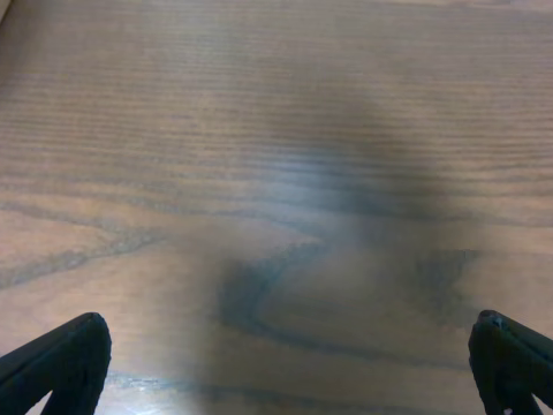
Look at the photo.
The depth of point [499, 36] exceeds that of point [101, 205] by 2 in.
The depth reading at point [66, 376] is 3 in.
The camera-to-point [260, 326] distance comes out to 7 in.
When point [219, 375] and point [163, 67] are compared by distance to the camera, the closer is point [219, 375].
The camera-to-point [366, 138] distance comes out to 8 in.
